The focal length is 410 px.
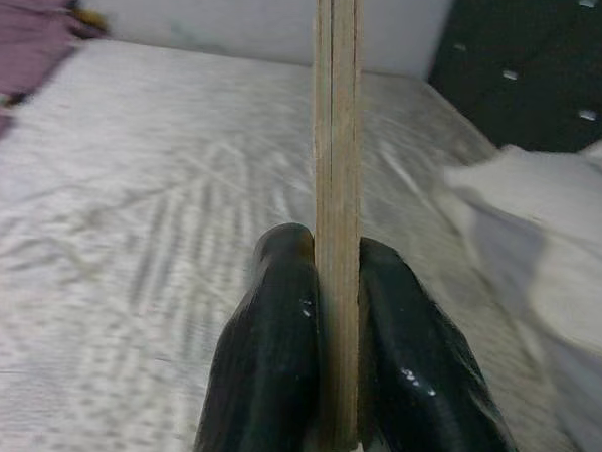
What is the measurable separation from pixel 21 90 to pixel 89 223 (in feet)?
1.583

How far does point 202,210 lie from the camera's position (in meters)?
0.652

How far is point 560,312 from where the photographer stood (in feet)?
1.546

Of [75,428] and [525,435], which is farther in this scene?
[525,435]

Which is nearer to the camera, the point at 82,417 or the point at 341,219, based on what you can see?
the point at 341,219

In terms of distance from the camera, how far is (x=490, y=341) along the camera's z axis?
1.790ft

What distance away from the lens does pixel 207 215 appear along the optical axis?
64.4 centimetres

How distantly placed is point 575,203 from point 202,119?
0.726 metres

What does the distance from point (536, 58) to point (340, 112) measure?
1063mm

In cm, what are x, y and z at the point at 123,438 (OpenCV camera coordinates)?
(-16.1, 19.2, 37.2)

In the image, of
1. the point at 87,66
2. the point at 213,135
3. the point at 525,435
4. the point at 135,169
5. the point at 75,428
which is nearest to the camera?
the point at 75,428

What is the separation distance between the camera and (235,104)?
1.007 metres

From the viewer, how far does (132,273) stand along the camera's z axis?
1.726 feet

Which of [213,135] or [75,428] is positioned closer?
[75,428]

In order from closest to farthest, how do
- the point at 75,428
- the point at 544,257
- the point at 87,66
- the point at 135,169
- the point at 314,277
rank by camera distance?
the point at 314,277
the point at 75,428
the point at 544,257
the point at 135,169
the point at 87,66

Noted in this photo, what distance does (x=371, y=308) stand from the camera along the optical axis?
0.067 m

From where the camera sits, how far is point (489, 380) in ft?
1.625

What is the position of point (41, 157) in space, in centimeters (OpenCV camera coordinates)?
(-44.6, -11.8, 70.1)

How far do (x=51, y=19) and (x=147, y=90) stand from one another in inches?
16.91

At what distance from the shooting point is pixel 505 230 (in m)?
0.581

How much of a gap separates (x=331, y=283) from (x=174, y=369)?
0.410 m

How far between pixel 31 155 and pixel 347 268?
2.616 feet

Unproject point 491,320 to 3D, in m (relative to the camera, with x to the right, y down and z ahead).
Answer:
(0.272, 0.134, 0.576)
